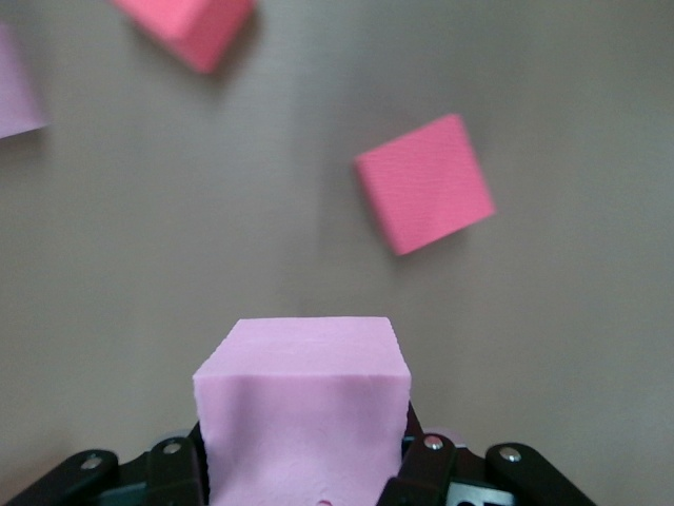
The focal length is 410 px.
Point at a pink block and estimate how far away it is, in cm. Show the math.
Pixel: (302, 397)
Endpoints: (198, 411), (405, 411)
Size in the image = 405 − 198 = 207 px
Physical size ≈ 6.0 cm
Depth = focal length × physical size / size in the image = 410 × 6.0 / 207 = 11.9 cm
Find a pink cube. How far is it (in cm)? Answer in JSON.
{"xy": [195, 28], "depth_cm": 22.0}
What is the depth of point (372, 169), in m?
0.221
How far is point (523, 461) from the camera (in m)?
0.101
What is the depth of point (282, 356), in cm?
12.9
